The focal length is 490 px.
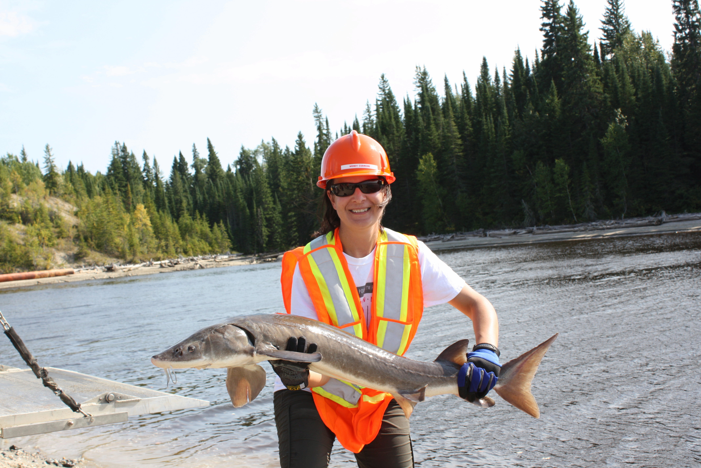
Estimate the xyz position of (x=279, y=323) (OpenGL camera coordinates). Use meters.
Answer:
(-0.33, -0.42, -2.28)

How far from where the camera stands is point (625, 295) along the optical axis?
41.6 ft

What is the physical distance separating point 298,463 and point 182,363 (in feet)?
2.82

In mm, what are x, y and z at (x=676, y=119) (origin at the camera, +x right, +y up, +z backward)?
(33803, 11885, -50781)

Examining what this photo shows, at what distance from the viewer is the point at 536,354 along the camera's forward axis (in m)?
2.64

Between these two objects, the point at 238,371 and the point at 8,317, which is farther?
the point at 8,317

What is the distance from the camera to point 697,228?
3372 centimetres

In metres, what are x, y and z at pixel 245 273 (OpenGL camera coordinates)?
(-9.41, -3.57, -44.00)

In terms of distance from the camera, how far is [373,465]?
8.65 ft

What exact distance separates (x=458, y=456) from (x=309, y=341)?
132 inches

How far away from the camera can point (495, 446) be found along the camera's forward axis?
5023 mm

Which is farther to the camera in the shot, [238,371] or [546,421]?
[546,421]

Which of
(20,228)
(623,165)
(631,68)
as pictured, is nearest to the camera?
(623,165)

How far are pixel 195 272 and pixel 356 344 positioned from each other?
61174mm

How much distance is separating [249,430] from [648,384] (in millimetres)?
5089

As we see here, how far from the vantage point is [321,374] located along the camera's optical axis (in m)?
2.58

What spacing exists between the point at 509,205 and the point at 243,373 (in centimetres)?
6059

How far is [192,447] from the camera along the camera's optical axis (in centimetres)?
571

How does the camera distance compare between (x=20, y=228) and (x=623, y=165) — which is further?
(x=20, y=228)

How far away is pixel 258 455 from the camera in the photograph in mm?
5359

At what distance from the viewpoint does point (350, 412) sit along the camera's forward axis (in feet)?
8.60

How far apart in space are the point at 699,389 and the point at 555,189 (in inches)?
2024

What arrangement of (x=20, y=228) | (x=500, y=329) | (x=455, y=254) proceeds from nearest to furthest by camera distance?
(x=500, y=329)
(x=455, y=254)
(x=20, y=228)
